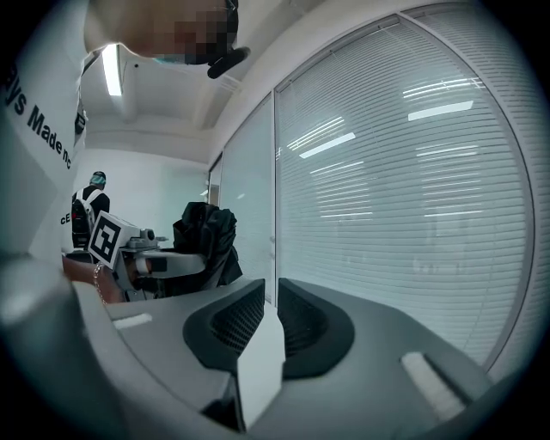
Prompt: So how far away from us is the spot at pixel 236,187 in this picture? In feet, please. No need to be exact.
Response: 4 ft

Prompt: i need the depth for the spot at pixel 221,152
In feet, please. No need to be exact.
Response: 7 ft

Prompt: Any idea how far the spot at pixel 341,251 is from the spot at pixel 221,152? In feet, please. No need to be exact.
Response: 8 ft

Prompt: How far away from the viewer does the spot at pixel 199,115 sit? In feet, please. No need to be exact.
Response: 7 ft

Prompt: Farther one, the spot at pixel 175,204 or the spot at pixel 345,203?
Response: The spot at pixel 175,204

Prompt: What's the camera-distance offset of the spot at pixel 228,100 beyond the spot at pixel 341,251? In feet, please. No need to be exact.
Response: 5 ft

